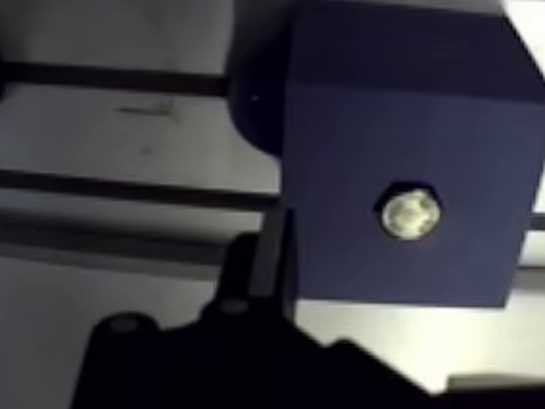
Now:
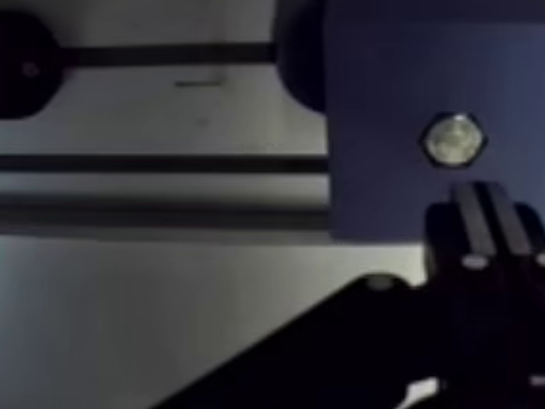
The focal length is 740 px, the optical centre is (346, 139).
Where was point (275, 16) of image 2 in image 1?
[230, 49]
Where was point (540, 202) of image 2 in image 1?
[491, 273]
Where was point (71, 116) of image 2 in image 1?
[10, 131]
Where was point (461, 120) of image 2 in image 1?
[420, 195]
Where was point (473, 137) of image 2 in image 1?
[430, 213]
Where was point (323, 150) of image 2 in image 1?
[270, 193]
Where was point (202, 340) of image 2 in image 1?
hidden
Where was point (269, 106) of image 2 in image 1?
[216, 141]
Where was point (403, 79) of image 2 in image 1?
[365, 143]
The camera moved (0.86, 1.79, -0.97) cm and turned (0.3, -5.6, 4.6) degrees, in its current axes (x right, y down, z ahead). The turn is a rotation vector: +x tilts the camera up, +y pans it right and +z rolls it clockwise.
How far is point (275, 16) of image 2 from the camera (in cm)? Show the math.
Match in image 1: (230, 49)
Lens distortion: small
Without the rotation = (230, 49) rotated by (-0.3, 5.6, -4.6) degrees = (297, 60)
Shift in y = 60 - 16 = 44 px
Pixels from centre = 60 - 139 = -79 px
Depth = (focal length * move down - pixels from centre * move ahead) / shift = (740 * 1.79 - (-79) * (-0.97)) / 44 = (1324.6 - 76.63) / 44 = 1247.97 / 44 = 28.4 cm
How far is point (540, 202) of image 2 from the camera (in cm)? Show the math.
Match in image 1: (491, 273)
Lens distortion: small
Without the rotation = (491, 273) rotated by (-0.3, 5.6, -4.6) degrees = (579, 265)
Shift in y = 265 - 202 = 63 px
Pixels from centre = 265 - 139 = 126 px
Depth = (focal length * move down - pixels from centre * move ahead) / shift = (740 * 1.79 - 126 * (-0.97)) / 63 = (1324.6 - (-122.22)) / 63 = 1446.82 / 63 = 23.0 cm
